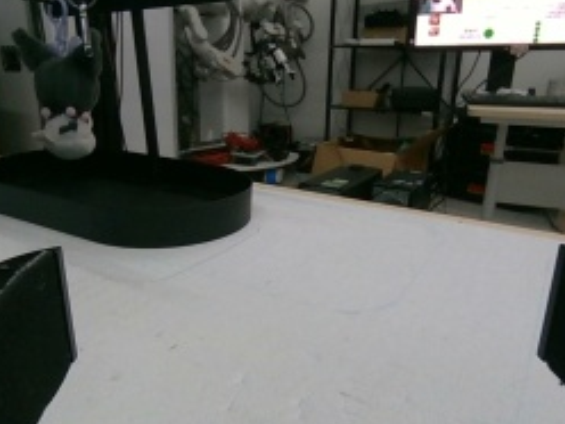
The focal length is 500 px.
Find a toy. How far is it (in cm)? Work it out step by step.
Position in the image: (67, 69)
Edge pixels: (57, 52), (60, 157)
Size in the image = sqrt((60 - 57)**2 + (157 - 52)**2) = 105 px
Physical size ~ 10.2 cm
Depth = focal length * physical size / size in the image = 500 * 10.2 / 105 = 48.6 cm
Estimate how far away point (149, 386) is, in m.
0.214
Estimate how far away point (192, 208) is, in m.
0.360
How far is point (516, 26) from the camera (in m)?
1.472
